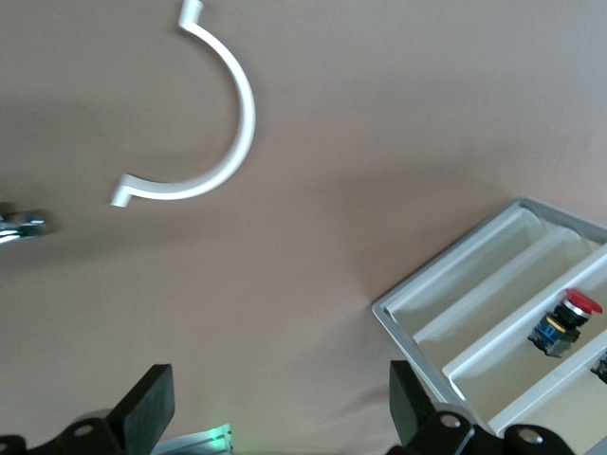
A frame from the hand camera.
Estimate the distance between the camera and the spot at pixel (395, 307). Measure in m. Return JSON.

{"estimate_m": 0.522}

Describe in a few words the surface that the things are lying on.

A plain, smooth, brownish-beige surface

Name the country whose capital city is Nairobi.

Kenya

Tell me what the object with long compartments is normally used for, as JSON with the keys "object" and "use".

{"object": "compartment tray", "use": "keeping small items sorted and separated"}

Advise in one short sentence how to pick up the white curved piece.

Grip it gently across the middle of its curve, since it is thin and could bend or snap.

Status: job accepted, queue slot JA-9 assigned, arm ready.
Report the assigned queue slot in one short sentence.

The assigned queue slot is JA-9.

